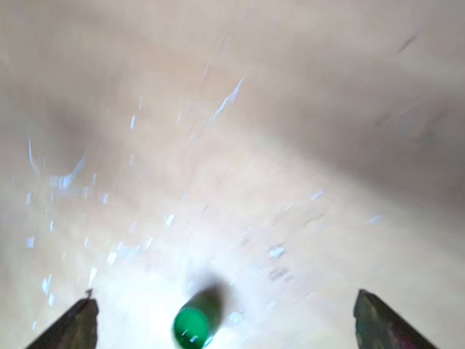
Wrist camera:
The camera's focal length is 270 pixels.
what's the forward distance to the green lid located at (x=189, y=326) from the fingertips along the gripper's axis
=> 6.8 centimeters
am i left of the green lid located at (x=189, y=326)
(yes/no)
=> no
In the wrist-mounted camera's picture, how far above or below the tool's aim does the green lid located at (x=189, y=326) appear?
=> down by 11.2 centimeters
